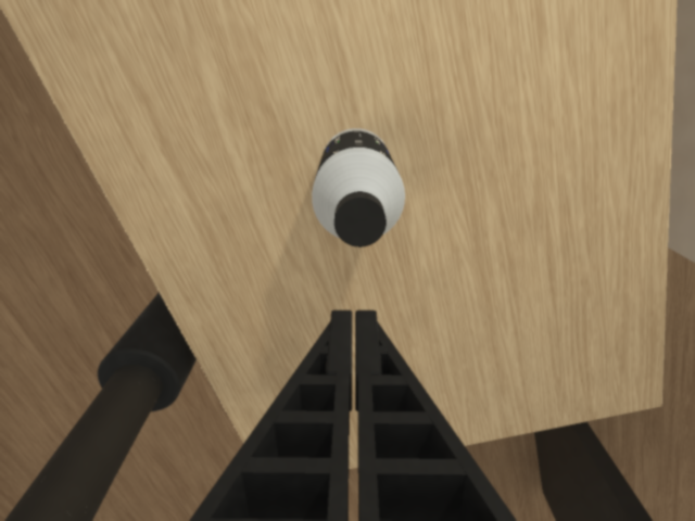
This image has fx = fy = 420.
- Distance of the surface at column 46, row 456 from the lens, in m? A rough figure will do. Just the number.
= 1.83
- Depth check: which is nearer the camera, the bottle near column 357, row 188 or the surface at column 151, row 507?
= bottle near column 357, row 188
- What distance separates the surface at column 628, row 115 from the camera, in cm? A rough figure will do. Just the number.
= 36
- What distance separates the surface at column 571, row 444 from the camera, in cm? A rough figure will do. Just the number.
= 126
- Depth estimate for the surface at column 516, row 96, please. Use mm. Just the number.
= 352
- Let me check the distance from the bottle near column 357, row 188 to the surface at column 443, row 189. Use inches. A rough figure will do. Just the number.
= 6
